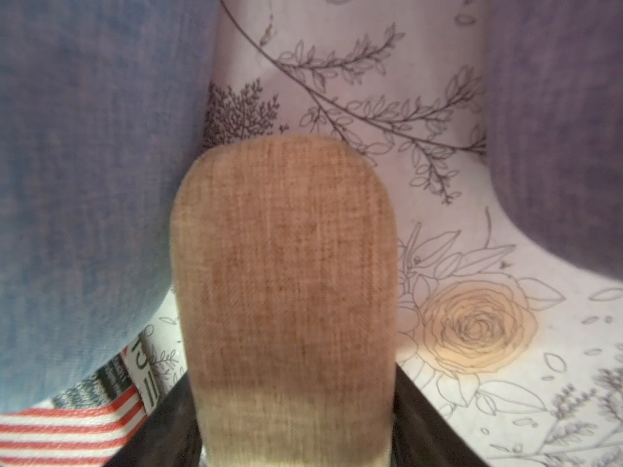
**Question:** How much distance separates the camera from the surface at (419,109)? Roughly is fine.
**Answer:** 80 mm

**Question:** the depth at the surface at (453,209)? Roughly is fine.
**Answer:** 89 mm

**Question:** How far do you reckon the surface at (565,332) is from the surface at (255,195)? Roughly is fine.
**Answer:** 116 mm

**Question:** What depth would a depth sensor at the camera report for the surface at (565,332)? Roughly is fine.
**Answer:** 99 mm

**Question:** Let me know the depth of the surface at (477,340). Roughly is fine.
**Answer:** 100 mm

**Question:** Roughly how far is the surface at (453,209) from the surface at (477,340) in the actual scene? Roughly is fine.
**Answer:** 47 mm

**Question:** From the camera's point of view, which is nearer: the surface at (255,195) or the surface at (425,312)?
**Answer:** the surface at (255,195)

